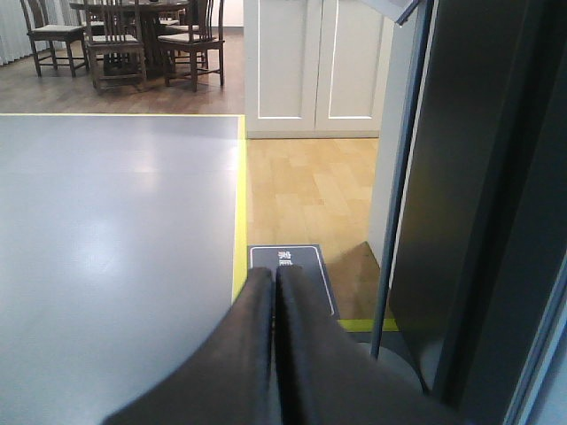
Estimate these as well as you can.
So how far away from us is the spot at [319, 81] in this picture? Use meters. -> roughly 2.933 meters
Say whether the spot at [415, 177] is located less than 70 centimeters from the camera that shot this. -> no
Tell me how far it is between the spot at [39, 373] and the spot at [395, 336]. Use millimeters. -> roughly 1057 millimeters
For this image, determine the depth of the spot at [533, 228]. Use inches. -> roughly 11.7 inches
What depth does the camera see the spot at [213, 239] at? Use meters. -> roughly 1.888 meters
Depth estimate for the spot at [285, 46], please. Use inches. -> roughly 111.3 inches
